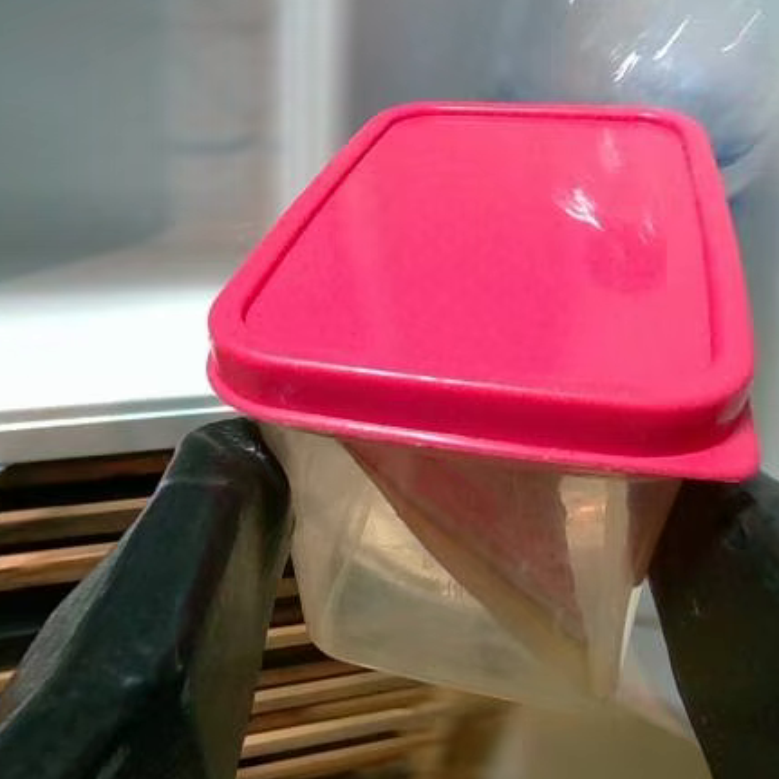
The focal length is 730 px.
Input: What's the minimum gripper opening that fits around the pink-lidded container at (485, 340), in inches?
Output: 2 inches
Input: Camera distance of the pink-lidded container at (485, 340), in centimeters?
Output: 8 centimeters
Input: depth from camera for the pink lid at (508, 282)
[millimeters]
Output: 91 millimeters
